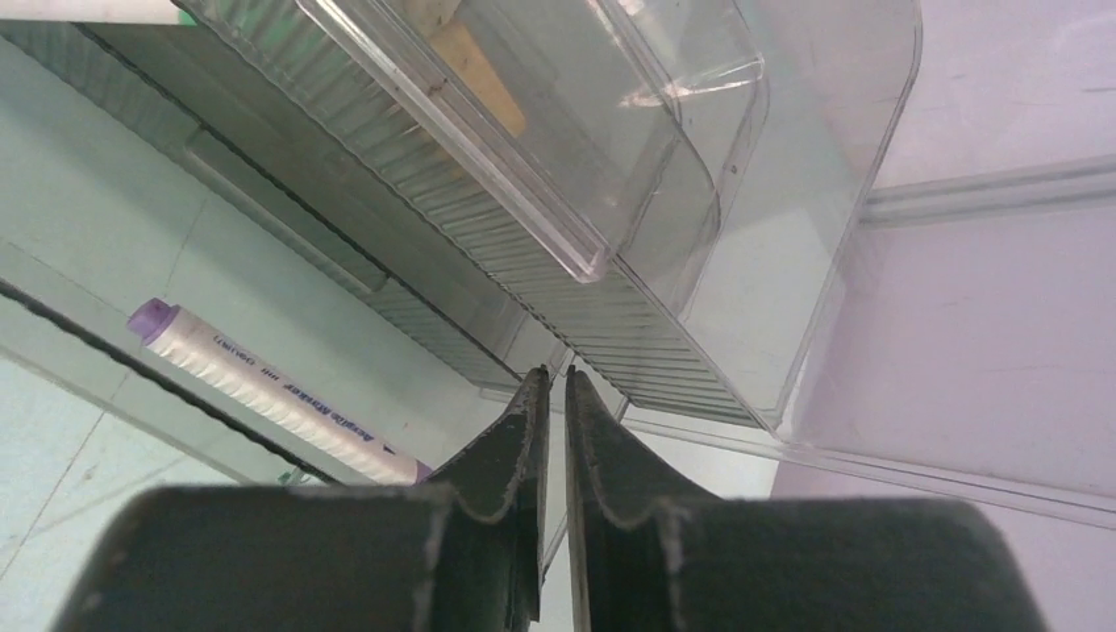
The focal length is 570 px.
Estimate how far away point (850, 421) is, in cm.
50.1
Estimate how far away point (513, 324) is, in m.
0.223
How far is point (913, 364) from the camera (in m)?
0.491
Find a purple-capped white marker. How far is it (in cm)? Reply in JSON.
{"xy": [179, 336], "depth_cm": 14.2}
